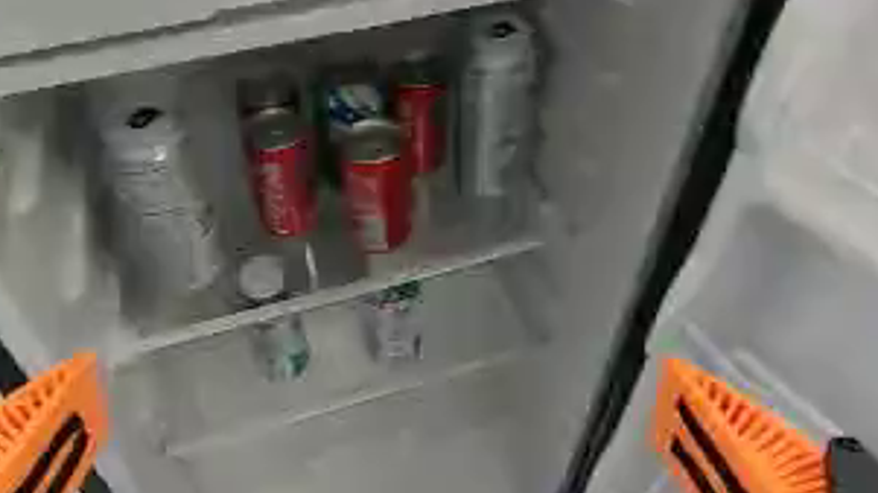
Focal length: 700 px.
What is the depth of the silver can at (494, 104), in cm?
58.0
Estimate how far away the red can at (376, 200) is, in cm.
58.6
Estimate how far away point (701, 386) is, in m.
0.160
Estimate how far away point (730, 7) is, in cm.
36.5
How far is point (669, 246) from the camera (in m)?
0.495
